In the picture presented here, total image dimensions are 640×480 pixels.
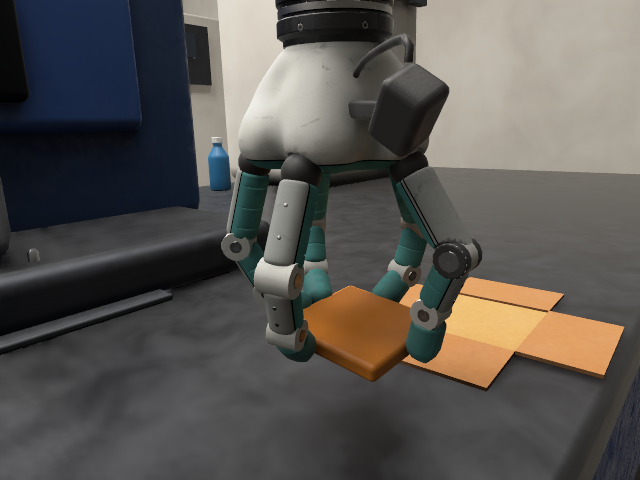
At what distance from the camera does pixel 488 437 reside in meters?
0.273

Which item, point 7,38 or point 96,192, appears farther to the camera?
point 96,192

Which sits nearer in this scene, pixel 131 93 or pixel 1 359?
pixel 1 359

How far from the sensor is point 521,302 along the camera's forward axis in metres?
0.460

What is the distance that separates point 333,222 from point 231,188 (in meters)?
0.667

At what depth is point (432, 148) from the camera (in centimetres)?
366.4

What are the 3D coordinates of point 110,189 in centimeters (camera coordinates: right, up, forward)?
(-33.3, 8.0, 74.3)

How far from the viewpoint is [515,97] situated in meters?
3.188

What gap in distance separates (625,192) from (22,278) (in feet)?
4.231

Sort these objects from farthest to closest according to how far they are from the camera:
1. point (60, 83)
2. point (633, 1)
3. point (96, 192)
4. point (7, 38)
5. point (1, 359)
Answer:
point (633, 1), point (96, 192), point (60, 83), point (7, 38), point (1, 359)

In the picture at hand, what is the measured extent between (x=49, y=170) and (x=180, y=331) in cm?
40.2

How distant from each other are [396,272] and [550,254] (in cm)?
43.1

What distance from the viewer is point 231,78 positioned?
1.471 m

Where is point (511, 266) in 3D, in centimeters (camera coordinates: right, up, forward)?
(24.4, -3.4, 59.6)

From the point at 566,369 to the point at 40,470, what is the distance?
1.141 feet

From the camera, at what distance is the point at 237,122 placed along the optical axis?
58.76 inches

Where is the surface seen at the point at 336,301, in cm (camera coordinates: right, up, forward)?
(1.0, -3.9, 29.5)

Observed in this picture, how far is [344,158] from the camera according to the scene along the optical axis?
0.211 meters

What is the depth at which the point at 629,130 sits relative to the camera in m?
2.800

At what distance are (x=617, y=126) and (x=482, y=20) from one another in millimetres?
1145

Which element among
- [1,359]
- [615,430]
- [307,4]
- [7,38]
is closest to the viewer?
[307,4]

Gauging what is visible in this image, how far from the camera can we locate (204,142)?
4.003 metres
